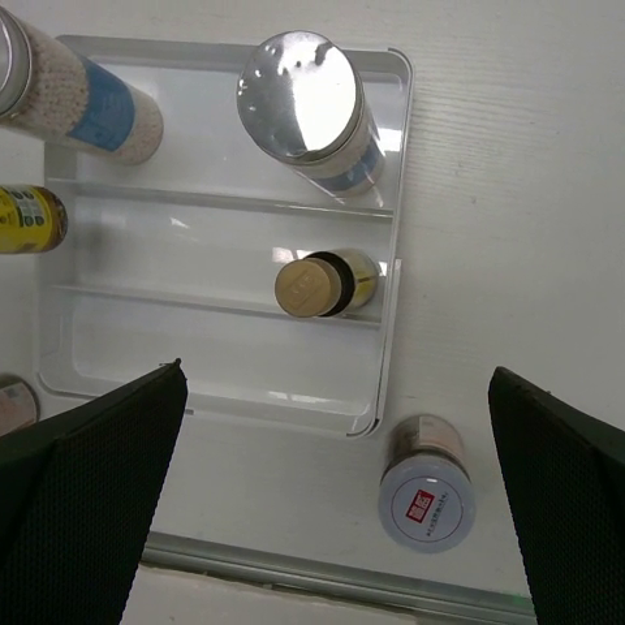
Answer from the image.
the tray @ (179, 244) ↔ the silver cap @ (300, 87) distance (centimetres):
21.3
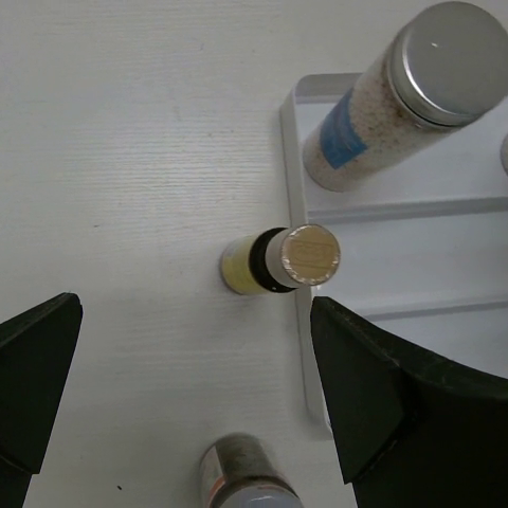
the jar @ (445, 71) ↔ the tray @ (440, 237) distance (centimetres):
18.8
